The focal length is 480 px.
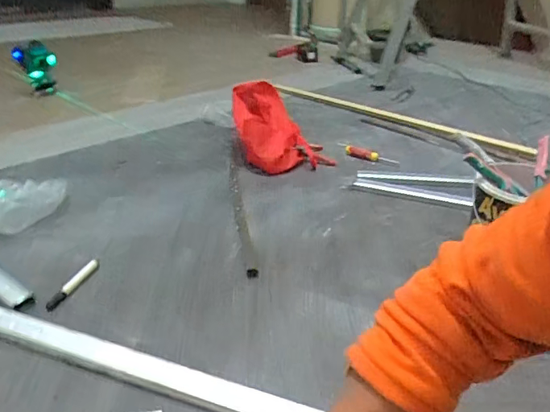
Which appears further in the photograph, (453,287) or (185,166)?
(185,166)

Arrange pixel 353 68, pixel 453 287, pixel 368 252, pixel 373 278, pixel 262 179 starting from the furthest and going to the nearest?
1. pixel 353 68
2. pixel 262 179
3. pixel 368 252
4. pixel 373 278
5. pixel 453 287

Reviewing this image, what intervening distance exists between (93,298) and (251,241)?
0.345m

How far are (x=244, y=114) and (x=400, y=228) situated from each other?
66.3 centimetres

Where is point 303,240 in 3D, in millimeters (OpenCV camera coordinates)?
(66, 78, 1084)

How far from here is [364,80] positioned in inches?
90.60

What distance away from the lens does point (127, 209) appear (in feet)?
3.686

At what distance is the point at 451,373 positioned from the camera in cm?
34.9

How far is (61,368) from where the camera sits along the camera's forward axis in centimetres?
74.0

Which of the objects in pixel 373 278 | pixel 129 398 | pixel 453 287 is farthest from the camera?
pixel 373 278

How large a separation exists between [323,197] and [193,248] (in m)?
0.374

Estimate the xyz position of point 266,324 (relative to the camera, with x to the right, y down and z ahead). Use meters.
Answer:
(-0.014, 0.206, 0.827)

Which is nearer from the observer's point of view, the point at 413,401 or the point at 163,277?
the point at 413,401

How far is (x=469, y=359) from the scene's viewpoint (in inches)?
13.71

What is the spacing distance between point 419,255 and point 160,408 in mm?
636

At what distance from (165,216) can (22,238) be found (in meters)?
0.302

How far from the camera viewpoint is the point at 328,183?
4.359 feet

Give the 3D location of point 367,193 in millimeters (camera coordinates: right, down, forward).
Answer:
(244, -33, 1246)

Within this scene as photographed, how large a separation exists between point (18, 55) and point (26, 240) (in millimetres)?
1375

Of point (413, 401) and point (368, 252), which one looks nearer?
point (413, 401)

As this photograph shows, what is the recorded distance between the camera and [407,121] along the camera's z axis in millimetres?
1719

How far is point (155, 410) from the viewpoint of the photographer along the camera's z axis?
0.668 metres

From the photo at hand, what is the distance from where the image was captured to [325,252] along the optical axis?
1.057m
